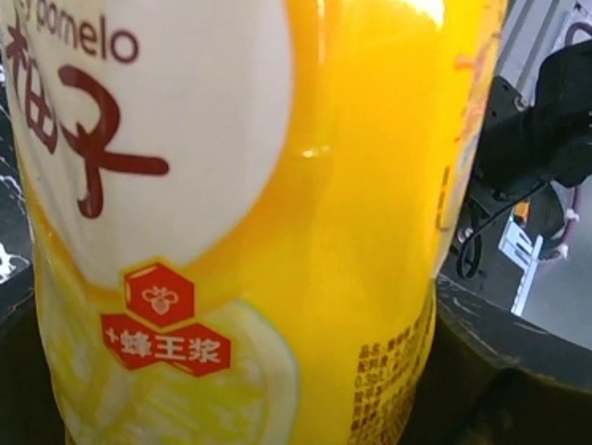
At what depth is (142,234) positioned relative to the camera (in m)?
0.064

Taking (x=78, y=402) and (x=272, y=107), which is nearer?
(x=272, y=107)

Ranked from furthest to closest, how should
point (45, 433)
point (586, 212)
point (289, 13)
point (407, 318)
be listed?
point (586, 212) > point (45, 433) > point (407, 318) > point (289, 13)

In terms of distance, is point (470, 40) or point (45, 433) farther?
point (45, 433)

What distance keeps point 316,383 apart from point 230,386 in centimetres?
1.0

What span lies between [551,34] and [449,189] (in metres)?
0.708

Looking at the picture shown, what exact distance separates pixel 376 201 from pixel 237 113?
0.018 meters

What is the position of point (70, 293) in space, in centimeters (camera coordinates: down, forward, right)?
(0.9, 7.3, -2.7)

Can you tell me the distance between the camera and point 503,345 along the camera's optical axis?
3.43 inches

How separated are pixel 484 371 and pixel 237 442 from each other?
32 millimetres

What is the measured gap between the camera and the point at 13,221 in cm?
34.8

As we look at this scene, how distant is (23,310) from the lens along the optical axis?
9.5 centimetres

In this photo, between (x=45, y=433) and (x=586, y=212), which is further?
(x=586, y=212)

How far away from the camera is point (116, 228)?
6.5 centimetres

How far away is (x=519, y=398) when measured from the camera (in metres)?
0.073

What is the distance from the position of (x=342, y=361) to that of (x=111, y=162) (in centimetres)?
3.6

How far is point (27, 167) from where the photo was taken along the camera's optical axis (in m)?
0.071

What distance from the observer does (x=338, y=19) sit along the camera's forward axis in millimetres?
55

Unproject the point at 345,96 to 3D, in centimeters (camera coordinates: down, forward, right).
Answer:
(-1.2, 5.9, 0.5)

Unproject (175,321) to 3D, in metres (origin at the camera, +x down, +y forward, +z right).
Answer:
(0.011, 0.069, -0.013)

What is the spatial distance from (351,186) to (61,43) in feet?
0.106

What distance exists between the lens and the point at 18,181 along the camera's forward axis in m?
0.355

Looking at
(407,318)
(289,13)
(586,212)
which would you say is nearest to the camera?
(289,13)
